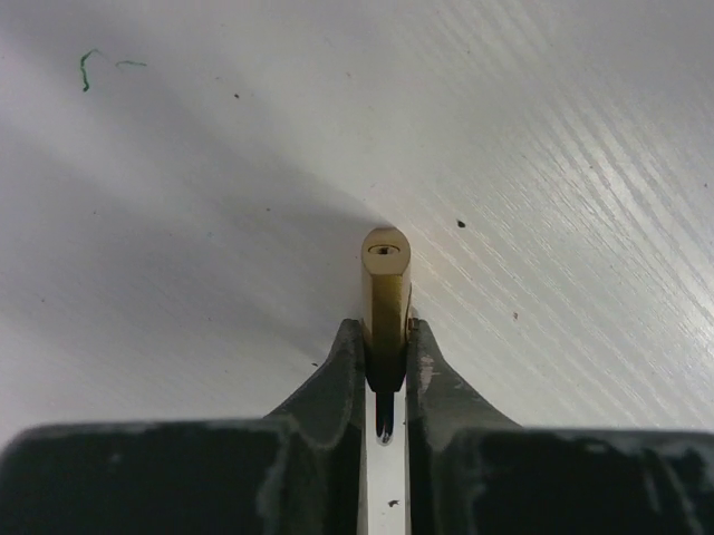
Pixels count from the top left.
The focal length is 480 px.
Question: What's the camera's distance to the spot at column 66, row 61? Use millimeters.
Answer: ~127 mm.

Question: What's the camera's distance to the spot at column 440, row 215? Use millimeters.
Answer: ~137 mm.

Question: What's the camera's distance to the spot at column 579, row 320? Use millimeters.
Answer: ~147 mm.

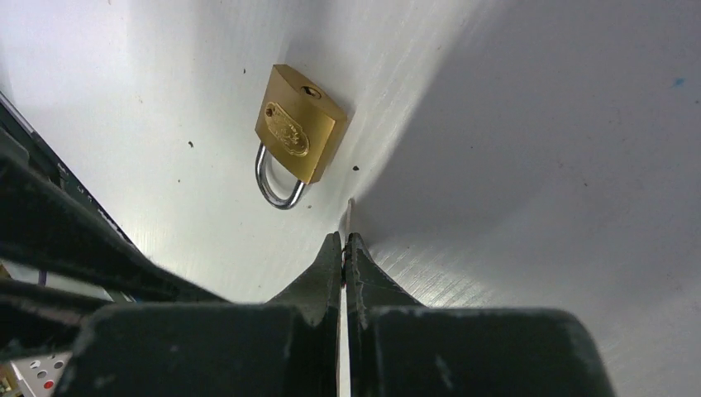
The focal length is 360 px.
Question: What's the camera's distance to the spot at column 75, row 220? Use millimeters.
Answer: ~75 mm.

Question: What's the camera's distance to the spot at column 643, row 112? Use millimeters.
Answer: ~85 mm.

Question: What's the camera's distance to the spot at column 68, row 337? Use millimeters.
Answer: ~77 mm.

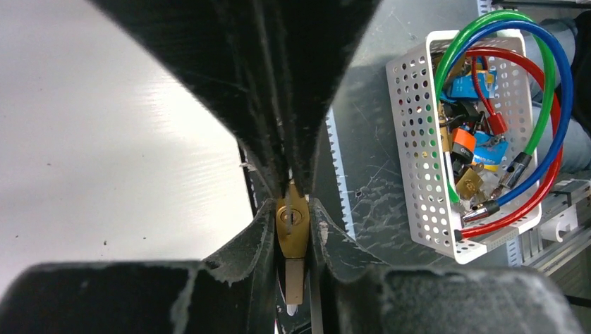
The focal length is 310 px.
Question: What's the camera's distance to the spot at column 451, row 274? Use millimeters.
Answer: ~33 mm.

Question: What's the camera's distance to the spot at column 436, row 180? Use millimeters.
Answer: ~386 mm.

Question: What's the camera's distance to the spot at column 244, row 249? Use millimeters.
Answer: ~88 mm.

